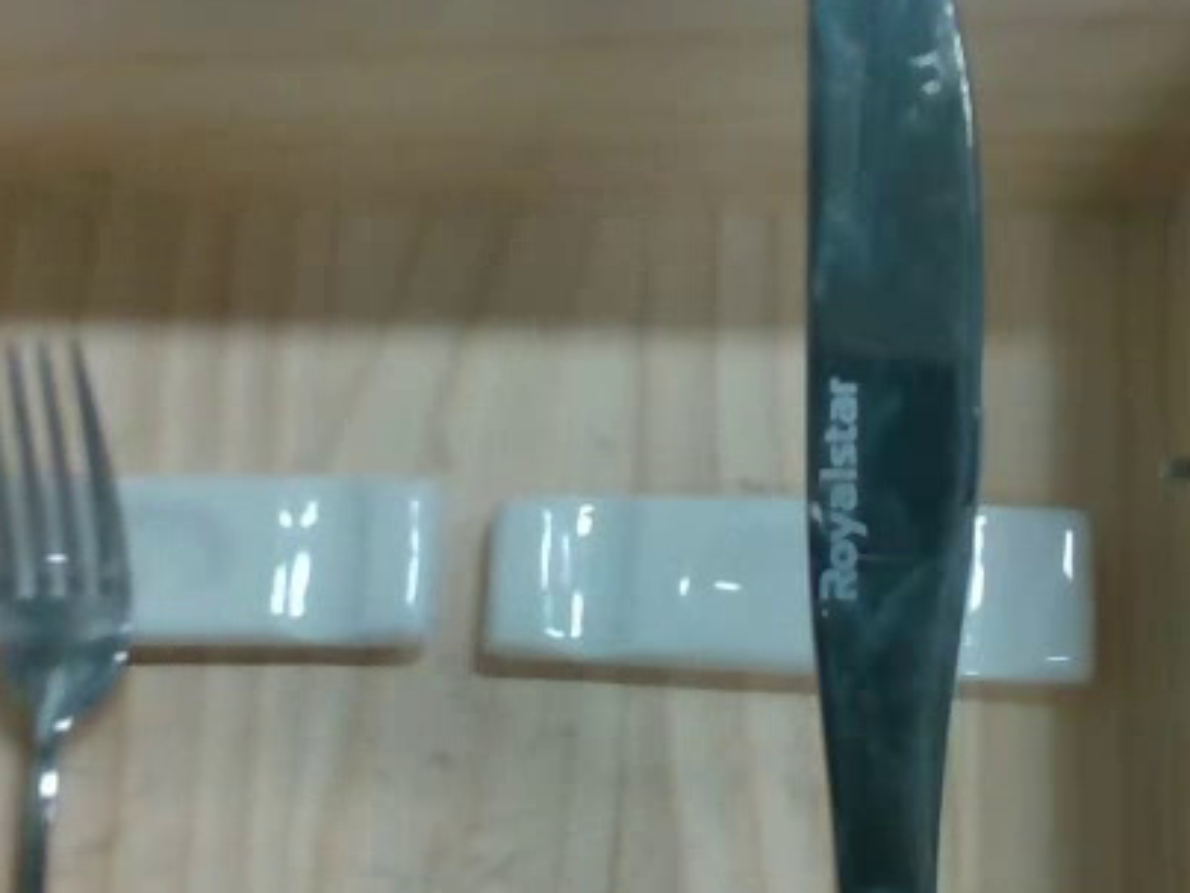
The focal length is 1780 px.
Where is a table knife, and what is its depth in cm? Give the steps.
Position in the image: (891, 573)
Edge pixels: (808, 503), (976, 503)
Apparent size = 976 − 808 = 168 px
Actual size ≈ 1.6 cm
Distance from the camera = focal length × actual size ÷ apparent size = 1780 × 1.6 ÷ 168 = 17.0 cm
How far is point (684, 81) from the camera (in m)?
0.309
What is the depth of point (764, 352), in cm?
33.8
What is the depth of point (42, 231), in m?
0.355
